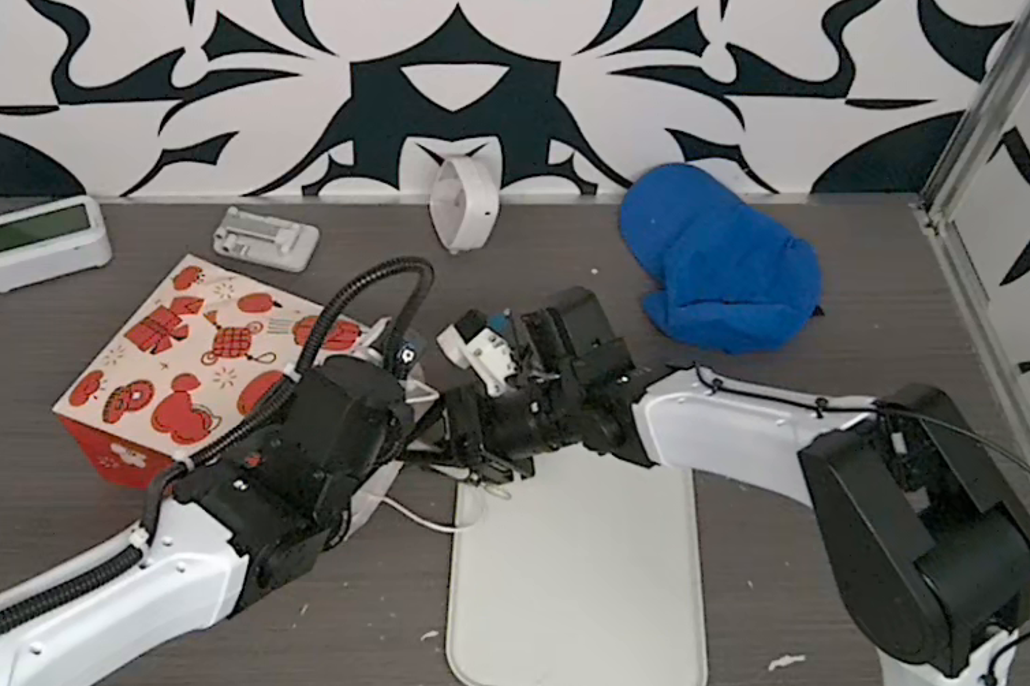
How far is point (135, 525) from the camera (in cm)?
56.6
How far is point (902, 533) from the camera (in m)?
0.537
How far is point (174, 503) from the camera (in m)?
0.592
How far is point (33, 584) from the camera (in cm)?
50.7
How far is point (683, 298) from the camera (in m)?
1.083
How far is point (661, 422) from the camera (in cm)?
71.2
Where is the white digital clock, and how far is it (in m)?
(14, 250), 1.120 m
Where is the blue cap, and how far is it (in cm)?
(709, 257), 112.2 cm
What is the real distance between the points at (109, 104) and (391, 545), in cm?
59.1
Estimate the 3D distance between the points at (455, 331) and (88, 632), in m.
0.488
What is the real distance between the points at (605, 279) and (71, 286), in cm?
59.3
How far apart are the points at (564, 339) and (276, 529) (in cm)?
31.0
